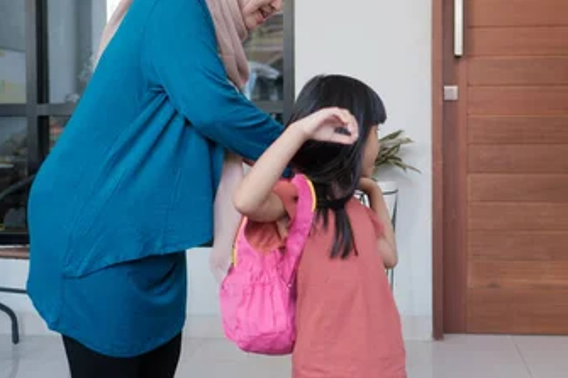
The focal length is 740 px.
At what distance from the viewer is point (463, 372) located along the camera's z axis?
2716 mm

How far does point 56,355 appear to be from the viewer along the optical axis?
303 centimetres

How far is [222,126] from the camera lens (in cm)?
120

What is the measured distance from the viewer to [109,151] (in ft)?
4.09

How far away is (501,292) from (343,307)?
2.07 m

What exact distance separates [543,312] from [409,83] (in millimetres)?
1145

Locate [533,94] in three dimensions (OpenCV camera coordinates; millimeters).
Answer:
(1063, -405, 3098)

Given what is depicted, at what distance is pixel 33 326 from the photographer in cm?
335

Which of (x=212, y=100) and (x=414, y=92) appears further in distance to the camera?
(x=414, y=92)

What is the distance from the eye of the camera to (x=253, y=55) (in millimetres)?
3295

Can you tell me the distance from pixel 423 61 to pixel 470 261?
89 centimetres

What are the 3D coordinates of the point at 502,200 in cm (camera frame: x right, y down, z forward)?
(94, 5, 317)

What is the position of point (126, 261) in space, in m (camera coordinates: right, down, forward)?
(-0.27, 0.12, 1.28)

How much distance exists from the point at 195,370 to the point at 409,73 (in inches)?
57.2

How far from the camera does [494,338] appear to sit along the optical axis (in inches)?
124

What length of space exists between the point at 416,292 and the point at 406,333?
17 centimetres

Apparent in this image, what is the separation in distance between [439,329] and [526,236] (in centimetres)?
55

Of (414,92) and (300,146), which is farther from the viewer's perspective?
(414,92)

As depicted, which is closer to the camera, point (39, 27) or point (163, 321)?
point (163, 321)

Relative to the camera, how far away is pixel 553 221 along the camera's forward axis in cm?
314

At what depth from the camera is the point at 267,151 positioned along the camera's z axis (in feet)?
3.96
